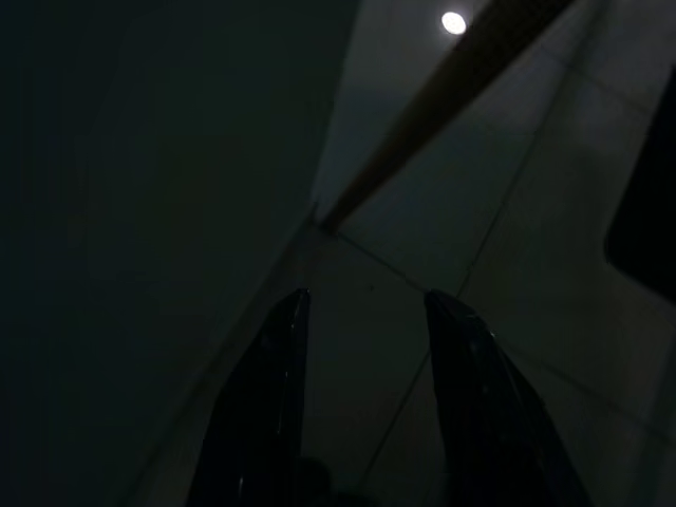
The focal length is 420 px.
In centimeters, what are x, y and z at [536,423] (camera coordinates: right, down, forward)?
(3.3, 2.7, 6.9)

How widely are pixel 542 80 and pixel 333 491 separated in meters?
0.854

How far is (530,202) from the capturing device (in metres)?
0.787

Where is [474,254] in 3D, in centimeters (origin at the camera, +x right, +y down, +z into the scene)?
(23.9, -0.5, 74.0)

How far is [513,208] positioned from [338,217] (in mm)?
341

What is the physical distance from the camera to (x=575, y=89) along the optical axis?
0.856 metres

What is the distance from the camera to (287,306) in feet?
0.280

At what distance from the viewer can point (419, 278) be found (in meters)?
0.712

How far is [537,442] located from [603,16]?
114.0cm

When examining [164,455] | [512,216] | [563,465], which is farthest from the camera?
[512,216]

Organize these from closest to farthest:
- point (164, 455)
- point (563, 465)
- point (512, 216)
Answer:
1. point (563, 465)
2. point (164, 455)
3. point (512, 216)

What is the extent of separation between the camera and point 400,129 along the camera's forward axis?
1.530 ft

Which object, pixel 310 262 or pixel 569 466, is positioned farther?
pixel 310 262

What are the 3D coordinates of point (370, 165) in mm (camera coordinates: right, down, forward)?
(41, -118, 546)

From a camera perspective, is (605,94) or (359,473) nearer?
(359,473)

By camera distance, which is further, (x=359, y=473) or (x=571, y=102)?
(x=571, y=102)

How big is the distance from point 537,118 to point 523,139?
0.060m

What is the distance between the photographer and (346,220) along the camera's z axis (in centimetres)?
71.5

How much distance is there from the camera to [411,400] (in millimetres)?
657

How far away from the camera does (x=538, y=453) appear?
0.207 ft

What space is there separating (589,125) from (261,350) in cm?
96.4

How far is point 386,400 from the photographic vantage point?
2.137 ft

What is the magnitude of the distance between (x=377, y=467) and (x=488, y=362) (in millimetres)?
624
